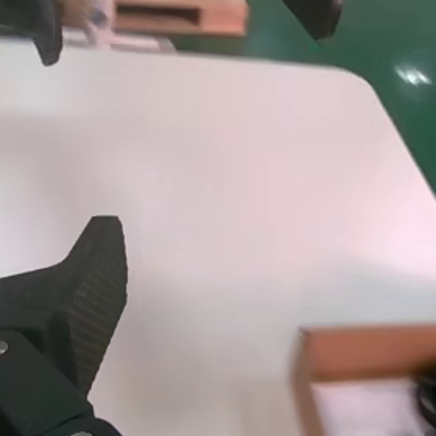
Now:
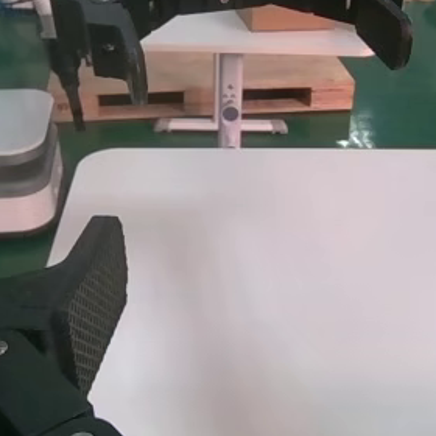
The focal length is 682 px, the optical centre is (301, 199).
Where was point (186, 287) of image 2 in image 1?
[7, 185]
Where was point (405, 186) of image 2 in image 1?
[262, 98]
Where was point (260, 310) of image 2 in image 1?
[86, 213]
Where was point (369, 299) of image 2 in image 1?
[205, 207]
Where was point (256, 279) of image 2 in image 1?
[86, 181]
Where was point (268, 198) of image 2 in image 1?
[114, 100]
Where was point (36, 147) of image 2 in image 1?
out of view
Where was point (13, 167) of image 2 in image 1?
out of view
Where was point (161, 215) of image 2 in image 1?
out of view
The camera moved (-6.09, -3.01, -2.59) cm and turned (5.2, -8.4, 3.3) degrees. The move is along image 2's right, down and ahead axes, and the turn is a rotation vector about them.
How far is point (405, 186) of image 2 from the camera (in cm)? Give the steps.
Match in image 1: (262, 98)
Lens distortion: small
Without the rotation = (262, 98) rotated by (-5.2, 8.4, -3.3) degrees = (358, 160)
Parallax in x = 358 - 405 = -47 px
Pixels from centre = 358 - 301 = 57 px
Depth = (focal length * move right - pixels from centre * move ahead) / parallax = (682 * (-6.09) - 57 * (-2.59)) / (-47) = (-4153.38 - (-147.63)) / (-47) = -4005.75 / (-47) = 85.2 cm
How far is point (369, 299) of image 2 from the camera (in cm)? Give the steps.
Match in image 1: (205, 207)
Lens distortion: small
Without the rotation = (205, 207) rotated by (-5.2, 8.4, -3.3) degrees = (308, 271)
Parallax in x = 308 - 369 = -61 px
Pixels from centre = 308 - 301 = 7 px
Depth = (focal length * move right - pixels from centre * move ahead) / parallax = (682 * (-6.09) - 7 * (-2.59)) / (-61) = (-4153.38 - (-18.13)) / (-61) = -4135.25 / (-61) = 67.8 cm
